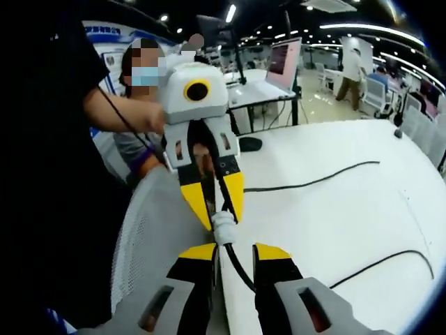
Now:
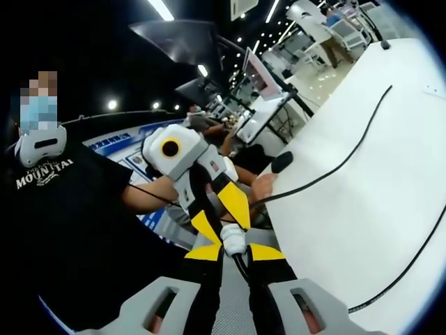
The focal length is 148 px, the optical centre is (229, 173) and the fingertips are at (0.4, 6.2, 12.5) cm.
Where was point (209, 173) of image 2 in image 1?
[216, 144]
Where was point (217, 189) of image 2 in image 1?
[222, 169]
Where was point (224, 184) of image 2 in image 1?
[233, 170]
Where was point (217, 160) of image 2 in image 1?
[229, 137]
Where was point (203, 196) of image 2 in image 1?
[193, 158]
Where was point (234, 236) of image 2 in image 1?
[230, 226]
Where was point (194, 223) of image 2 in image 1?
[184, 192]
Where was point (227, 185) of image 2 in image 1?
[236, 173]
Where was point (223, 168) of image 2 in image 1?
[234, 151]
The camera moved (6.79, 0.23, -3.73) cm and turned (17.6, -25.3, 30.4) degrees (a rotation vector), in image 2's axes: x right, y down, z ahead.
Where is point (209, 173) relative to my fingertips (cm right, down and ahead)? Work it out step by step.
Match in image 1: (216, 144)
Lens distortion: small
Corrected for the turn = (216, 144) rotated by (-17.6, 25.3, -30.4) degrees = (279, 181)
Parallax in x = 279 - 209 = 70 px
Pixels from centre = 279 - 229 = 50 px
Depth = (focal length · move right - pixels from centre · move ahead) / parallax = (148 · 6.79 - 50 · (-3.73)) / 70 = (1004.92 - (-186.5)) / 70 = 1191.42 / 70 = 17.0 cm
Right of the camera = (x - centre x) · depth / focal length = (209 - 229) · 17.0 / 148 = -2.3 cm
Down from the camera = (y - centre y) · depth / focal length = (173 - 173) · 17.0 / 148 = 0.0 cm
Offset = (right, down, depth) - fingertips = (-2.3, 0.0, 17.0) - (0.4, 6.2, 12.5) = (-2.7, -6.2, 4.5) cm
Between the fingers? no
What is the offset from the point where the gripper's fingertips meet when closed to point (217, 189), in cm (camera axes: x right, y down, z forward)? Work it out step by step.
Match in image 1: (222, 169)
Lens distortion: small
Corrected for the turn = (222, 169) rotated by (-17.6, 25.3, -30.4) degrees = (301, 201)
Parallax in x = 301 - 217 = 84 px
Pixels from centre = 301 - 229 = 72 px
Depth = (focal length · move right - pixels from centre · move ahead) / parallax = (148 · 6.79 - 72 · (-3.73)) / 84 = (1004.92 - (-268.56)) / 84 = 1273.48 / 84 = 15.2 cm
Right of the camera = (x - centre x) · depth / focal length = (217 - 229) · 15.2 / 148 = -1.2 cm
Down from the camera = (y - centre y) · depth / focal length = (189 - 173) · 15.2 / 148 = 1.6 cm
Offset = (right, down, depth) - fingertips = (-1.2, 1.6, 15.2) - (0.4, 6.2, 12.5) = (-1.6, -4.6, 2.7) cm
Between the fingers? no
